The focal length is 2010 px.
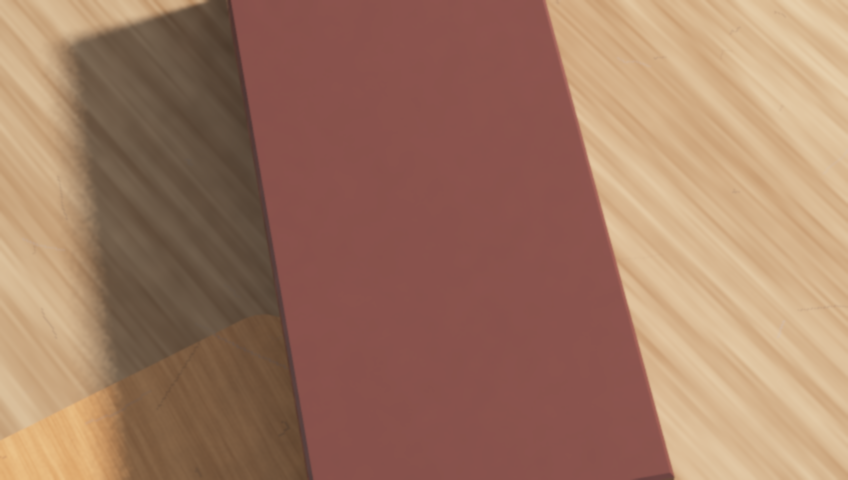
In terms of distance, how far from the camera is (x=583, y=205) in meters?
0.428

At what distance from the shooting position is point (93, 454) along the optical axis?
43.4 cm

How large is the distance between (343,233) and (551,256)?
0.044 meters

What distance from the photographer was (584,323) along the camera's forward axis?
41.4 cm

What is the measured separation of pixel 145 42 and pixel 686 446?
0.541 ft

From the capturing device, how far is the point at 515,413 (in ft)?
1.324

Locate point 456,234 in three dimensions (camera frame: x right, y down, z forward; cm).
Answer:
(0.7, -0.1, 42.5)

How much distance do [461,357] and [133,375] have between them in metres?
0.079

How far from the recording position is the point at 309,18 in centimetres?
45.4

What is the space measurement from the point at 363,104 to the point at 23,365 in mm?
95

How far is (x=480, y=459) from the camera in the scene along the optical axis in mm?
399

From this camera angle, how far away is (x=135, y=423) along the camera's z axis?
0.438 metres

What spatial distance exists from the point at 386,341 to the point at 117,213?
0.087 meters

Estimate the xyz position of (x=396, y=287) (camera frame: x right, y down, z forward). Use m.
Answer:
(-0.006, 0.010, 0.419)

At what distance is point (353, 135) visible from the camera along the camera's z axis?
43.8 centimetres

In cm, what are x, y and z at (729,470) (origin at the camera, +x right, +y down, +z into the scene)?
(6.6, 4.9, 43.1)

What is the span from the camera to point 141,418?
0.438m

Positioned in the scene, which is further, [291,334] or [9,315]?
[9,315]

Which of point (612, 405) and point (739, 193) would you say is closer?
point (612, 405)

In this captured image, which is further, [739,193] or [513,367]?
[739,193]
